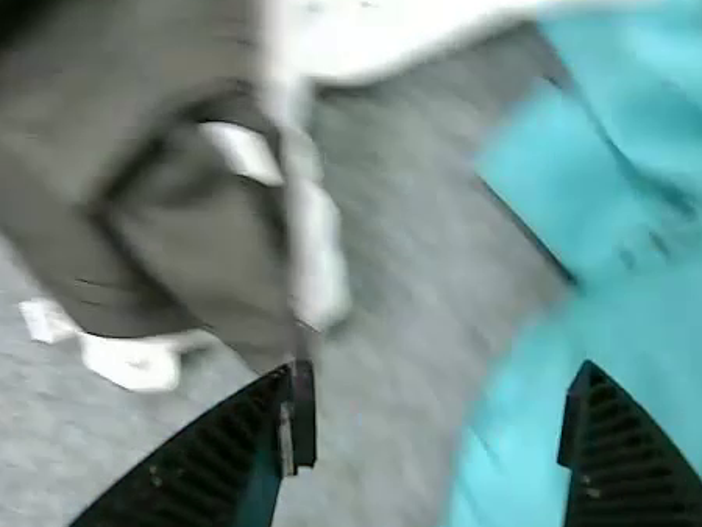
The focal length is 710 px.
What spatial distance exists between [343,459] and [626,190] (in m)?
0.14

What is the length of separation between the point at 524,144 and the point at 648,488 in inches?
7.16

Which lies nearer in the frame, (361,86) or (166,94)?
(166,94)

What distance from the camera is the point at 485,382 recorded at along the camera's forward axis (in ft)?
0.88

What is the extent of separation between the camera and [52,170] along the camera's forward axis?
0.20 m

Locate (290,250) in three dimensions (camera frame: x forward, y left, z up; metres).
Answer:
(0.219, 0.019, 0.004)

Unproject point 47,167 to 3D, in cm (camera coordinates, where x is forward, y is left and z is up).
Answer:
(20.2, 8.7, 2.7)

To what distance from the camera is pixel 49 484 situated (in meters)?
0.26

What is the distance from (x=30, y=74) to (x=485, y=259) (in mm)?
163

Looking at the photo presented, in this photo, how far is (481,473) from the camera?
0.26 m

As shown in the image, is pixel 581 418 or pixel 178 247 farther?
pixel 178 247

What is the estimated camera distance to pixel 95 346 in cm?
25.8

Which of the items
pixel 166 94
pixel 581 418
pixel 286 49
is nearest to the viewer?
pixel 581 418

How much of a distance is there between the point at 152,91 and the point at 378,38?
0.315 feet

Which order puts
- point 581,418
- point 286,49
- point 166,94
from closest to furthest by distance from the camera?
point 581,418, point 166,94, point 286,49

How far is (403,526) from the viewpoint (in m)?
0.27

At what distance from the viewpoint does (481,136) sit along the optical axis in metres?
0.26

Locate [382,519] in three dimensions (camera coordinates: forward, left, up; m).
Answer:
(0.272, -0.012, -0.098)

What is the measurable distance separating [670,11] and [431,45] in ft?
0.27

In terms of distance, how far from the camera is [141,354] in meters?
0.26

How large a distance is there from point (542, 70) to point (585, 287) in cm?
8.1

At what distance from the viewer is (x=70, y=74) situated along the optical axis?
7.65 inches

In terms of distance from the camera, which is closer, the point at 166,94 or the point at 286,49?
the point at 166,94
